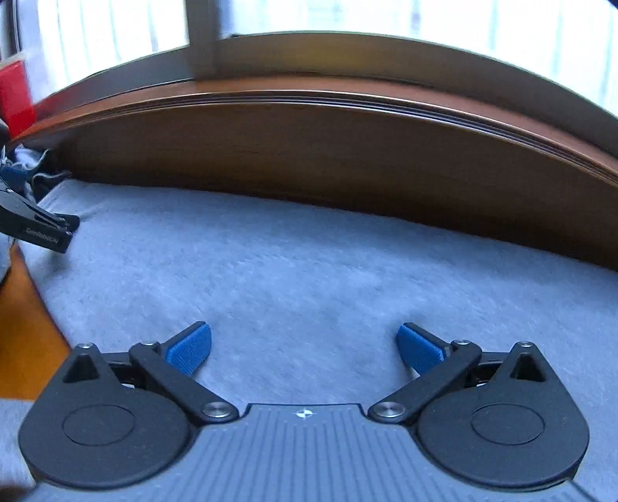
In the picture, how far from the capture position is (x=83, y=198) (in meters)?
0.274

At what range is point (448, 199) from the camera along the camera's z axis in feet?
0.682

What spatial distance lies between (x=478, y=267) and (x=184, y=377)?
0.596 ft

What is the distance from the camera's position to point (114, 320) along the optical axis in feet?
0.471

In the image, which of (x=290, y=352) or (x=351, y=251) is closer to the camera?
(x=290, y=352)

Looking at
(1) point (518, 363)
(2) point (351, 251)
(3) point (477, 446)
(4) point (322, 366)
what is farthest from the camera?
(2) point (351, 251)

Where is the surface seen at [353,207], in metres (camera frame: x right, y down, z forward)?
(0.037, -0.037, 0.240)

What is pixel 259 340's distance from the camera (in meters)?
0.137

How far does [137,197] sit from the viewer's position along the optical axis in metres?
0.257

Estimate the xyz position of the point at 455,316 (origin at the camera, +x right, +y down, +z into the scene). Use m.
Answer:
(0.081, 0.035, 0.144)

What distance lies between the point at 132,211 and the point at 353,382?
0.241 metres

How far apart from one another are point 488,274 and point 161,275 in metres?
0.216

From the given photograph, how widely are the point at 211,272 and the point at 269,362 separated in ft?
0.239

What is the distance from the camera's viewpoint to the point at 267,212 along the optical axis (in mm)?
220

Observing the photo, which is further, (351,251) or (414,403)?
(351,251)

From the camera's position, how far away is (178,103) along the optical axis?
8.72 inches

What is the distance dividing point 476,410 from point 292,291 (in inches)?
4.74

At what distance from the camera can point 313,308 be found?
152mm

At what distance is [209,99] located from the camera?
21.4cm

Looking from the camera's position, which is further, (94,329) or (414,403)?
(94,329)

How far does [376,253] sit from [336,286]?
3.8 cm

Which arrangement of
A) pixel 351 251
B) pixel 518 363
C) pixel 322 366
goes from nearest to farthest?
pixel 518 363, pixel 322 366, pixel 351 251

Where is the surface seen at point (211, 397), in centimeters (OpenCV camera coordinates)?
(-2.4, 3.5, 6.1)
